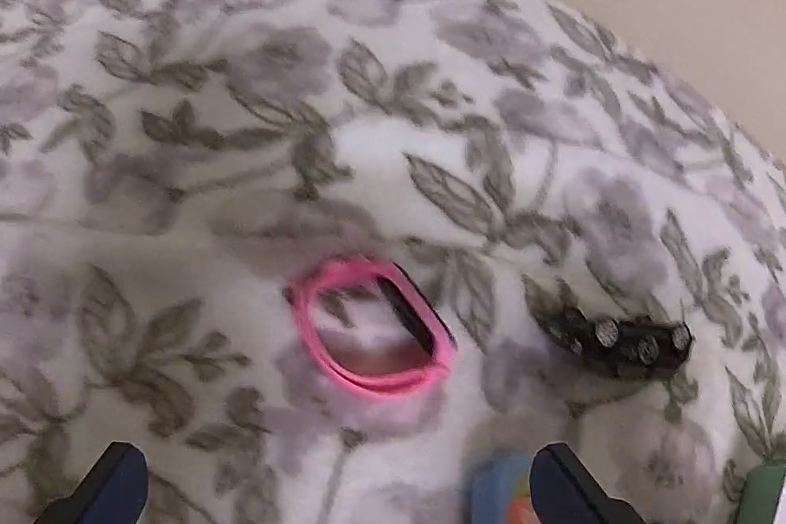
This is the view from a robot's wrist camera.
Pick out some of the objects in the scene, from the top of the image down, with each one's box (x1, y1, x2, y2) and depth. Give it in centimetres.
- pink wristband: [290, 256, 456, 400]; 19.3 cm
- black hair clip: [535, 307, 694, 380]; 18.1 cm

